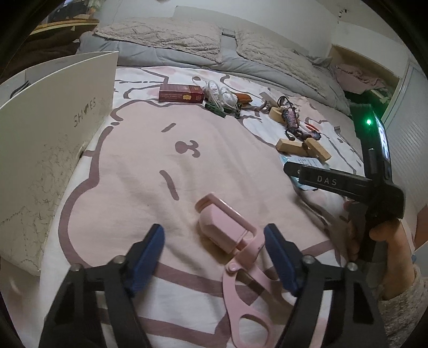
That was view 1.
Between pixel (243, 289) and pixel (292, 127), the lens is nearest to pixel (243, 289).
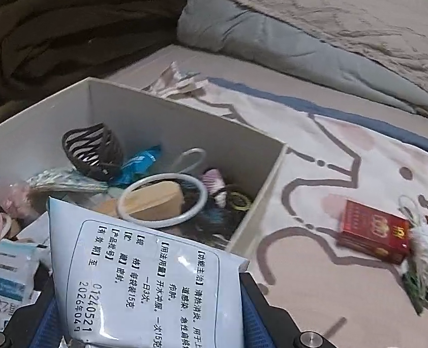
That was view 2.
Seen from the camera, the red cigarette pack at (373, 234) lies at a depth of 31.4 centimeters.
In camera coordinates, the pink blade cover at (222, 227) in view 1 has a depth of 10.0 centimeters.
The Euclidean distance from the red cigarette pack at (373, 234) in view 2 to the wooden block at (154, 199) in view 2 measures 24.0 centimeters.
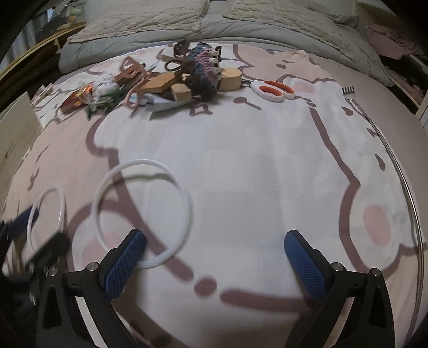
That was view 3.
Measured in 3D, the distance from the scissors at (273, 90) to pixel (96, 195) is 24.2 centimeters.
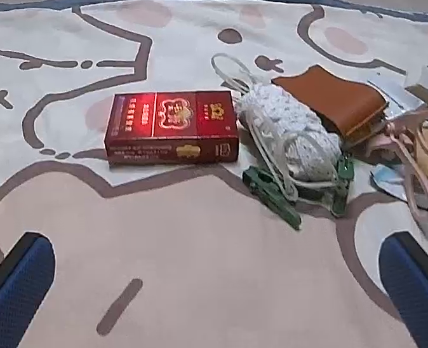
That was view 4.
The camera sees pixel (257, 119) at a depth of 24.3 centimeters.
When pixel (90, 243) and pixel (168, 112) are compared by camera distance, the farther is pixel (168, 112).
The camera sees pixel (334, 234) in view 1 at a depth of 14.7 centimeters.
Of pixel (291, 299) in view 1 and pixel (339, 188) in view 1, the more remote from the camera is pixel (339, 188) in view 1.
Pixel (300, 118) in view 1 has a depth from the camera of 41.8 centimeters.
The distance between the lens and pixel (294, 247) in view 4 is 21.1 centimeters.
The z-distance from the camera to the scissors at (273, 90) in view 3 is 19.3 centimeters.
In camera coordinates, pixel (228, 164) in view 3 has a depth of 12.8 centimeters.
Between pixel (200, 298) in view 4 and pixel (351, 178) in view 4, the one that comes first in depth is pixel (200, 298) in view 4.
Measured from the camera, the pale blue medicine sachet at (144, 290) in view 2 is 8.9 centimeters away.
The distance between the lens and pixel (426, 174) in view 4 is 22.4 centimeters.
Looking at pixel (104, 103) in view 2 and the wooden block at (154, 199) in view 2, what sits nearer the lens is the wooden block at (154, 199) in view 2.
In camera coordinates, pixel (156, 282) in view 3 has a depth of 8.2 centimeters.
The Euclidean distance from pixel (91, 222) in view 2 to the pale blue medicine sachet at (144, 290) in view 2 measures 3.0 centimeters.
